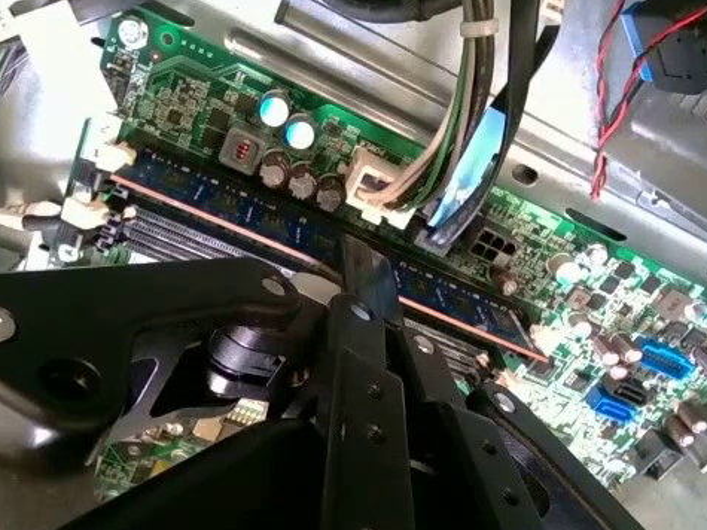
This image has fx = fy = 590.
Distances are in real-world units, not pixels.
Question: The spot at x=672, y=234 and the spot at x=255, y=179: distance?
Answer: 144 mm.

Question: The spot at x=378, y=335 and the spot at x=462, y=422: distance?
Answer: 31 mm.

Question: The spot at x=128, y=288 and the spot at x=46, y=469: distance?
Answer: 31 mm.

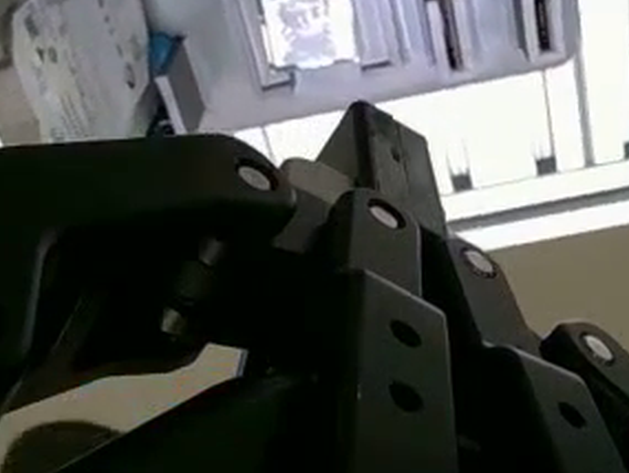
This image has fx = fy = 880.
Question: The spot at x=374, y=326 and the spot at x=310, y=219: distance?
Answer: 32 mm.

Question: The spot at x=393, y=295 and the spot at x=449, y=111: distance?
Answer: 296 mm.

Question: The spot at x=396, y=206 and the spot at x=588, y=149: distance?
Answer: 292 mm.

